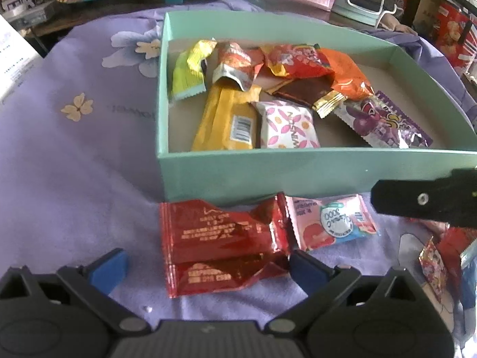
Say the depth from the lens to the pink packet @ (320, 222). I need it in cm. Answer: about 16.1 cm
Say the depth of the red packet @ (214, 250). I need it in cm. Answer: about 13.3 cm
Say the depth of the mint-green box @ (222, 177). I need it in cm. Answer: about 14.6 cm
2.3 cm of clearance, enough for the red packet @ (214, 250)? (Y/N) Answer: N
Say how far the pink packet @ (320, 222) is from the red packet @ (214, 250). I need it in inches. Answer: about 3.2 in
